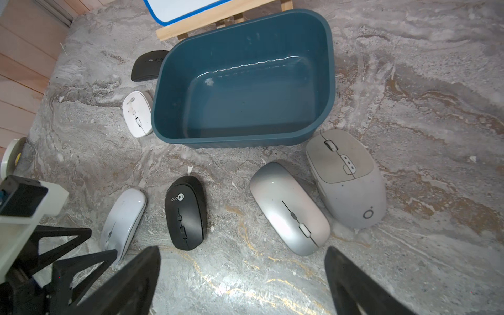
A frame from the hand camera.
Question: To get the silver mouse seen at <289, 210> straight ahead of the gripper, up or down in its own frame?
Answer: down

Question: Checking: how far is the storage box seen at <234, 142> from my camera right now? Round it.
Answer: approx. 23 centimeters

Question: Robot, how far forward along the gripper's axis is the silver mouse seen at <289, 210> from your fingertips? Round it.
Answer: approx. 10 centimeters

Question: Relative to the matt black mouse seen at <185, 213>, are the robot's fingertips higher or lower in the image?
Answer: lower

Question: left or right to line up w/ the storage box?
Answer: left

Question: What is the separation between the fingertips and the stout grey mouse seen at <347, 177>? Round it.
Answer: approx. 15 centimeters

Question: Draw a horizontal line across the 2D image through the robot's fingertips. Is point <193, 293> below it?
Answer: yes

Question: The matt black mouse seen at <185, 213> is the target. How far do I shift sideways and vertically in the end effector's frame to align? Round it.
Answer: 8 centimeters left; 9 centimeters down

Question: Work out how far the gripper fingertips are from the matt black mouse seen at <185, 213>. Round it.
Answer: approx. 18 centimeters

